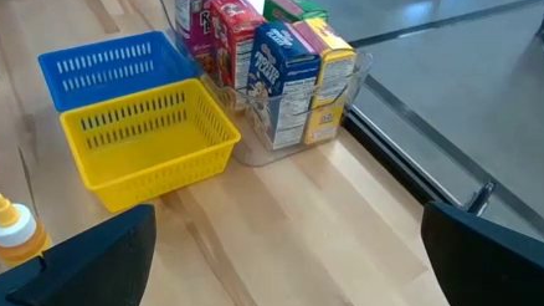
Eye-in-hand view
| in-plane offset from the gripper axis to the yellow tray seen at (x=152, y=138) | left by 13.6 centimeters; down by 8.8 centimeters |
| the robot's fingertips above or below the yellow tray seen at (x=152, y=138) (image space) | below |
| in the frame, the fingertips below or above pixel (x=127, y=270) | above |
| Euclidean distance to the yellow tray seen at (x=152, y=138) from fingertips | 38.5 centimeters |
